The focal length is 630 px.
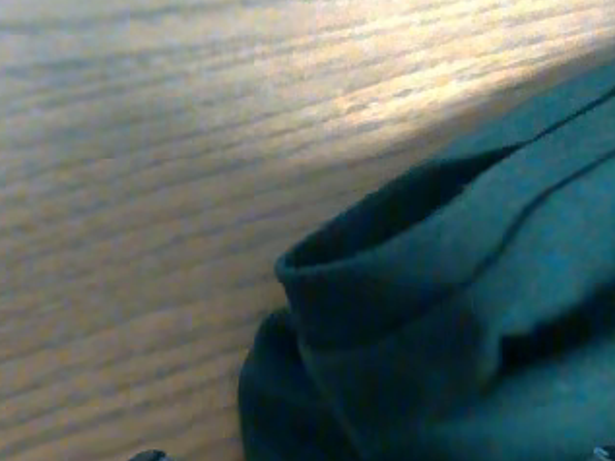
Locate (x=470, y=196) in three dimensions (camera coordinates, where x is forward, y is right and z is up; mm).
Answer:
(148, 39, 8)

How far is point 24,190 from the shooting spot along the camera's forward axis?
0.143m

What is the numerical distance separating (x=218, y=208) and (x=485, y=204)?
63 millimetres

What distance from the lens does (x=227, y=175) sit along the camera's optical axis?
0.149 m

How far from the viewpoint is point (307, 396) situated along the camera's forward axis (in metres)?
0.137

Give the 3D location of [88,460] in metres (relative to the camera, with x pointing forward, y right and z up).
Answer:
(0.129, -0.043, -0.046)

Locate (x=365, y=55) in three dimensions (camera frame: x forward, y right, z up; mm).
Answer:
(163, 15, 45)

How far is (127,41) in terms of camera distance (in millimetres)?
155

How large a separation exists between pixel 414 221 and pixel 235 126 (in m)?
0.048

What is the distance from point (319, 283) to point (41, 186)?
6.3 centimetres

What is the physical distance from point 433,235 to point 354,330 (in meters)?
0.028

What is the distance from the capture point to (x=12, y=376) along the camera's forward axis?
132mm

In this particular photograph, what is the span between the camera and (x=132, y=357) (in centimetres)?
13.5

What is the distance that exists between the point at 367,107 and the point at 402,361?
0.208ft

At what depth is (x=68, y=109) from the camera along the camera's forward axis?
0.149m

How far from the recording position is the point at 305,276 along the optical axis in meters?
0.138

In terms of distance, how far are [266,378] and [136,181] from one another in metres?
0.052

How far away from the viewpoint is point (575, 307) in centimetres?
15.0
